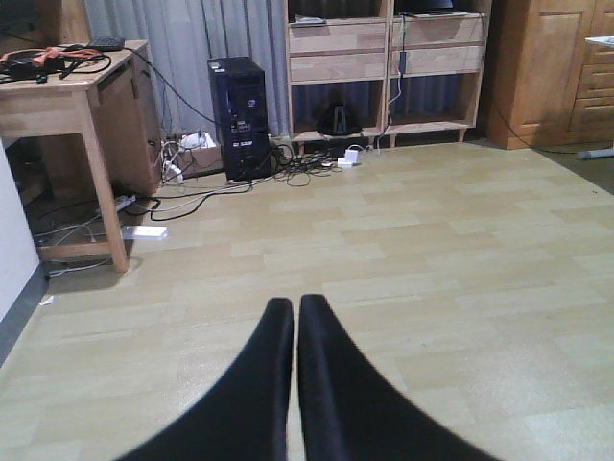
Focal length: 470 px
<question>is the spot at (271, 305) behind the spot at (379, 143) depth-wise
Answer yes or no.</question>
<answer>no</answer>
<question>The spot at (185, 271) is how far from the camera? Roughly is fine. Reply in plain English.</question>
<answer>From the lens, the spot at (185, 271) is about 1.8 m away.</answer>
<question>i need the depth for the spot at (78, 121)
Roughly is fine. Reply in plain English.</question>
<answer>The depth of the spot at (78, 121) is 1.6 m.</answer>
